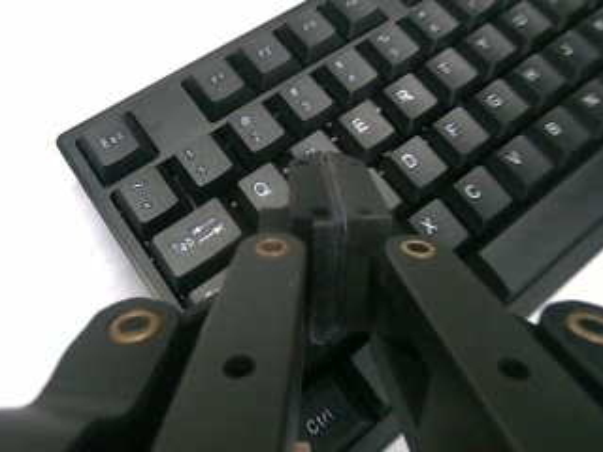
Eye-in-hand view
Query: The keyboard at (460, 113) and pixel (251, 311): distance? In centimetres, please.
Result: About 10.3 cm
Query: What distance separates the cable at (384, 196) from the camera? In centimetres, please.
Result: Cable not visible
